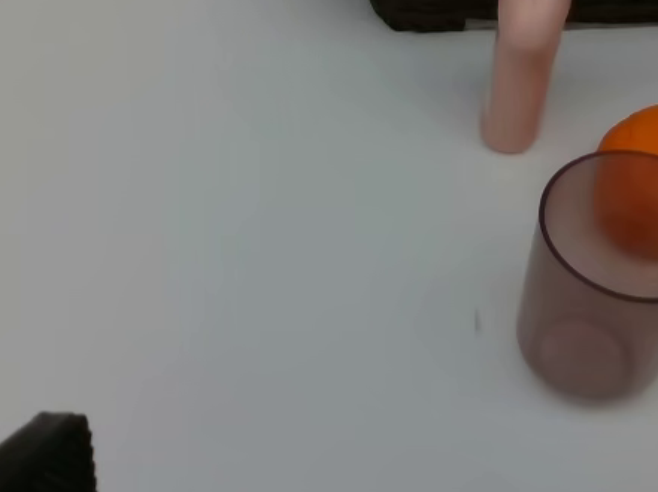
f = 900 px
Operator: Depth to the spot at pixel (363, 234), please.
Options: 45.6 centimeters | 31.3 centimeters | 21.5 centimeters
Robot: 45.6 centimeters
Operator: How much distance separates the camera from the spot at pixel (239, 331)?
Options: 42.8 centimeters | 77.1 centimeters
Robot: 42.8 centimeters
Operator: What's the as-the-crow-flies distance from the spot at pixel (373, 428) to the spot at pixel (336, 364)?
Options: 13.2 centimeters | 8.5 centimeters | 5.4 centimeters | 3.5 centimeters
Robot: 3.5 centimeters
Operator: Which is farther away in this picture, the spot at pixel (596, 46) or the spot at pixel (336, 364)?
Options: the spot at pixel (336, 364) | the spot at pixel (596, 46)
Robot: the spot at pixel (596, 46)
Operator: At what distance from the camera does the spot at pixel (163, 203) appear?
Options: 77.2 centimeters | 46.9 centimeters
Robot: 46.9 centimeters
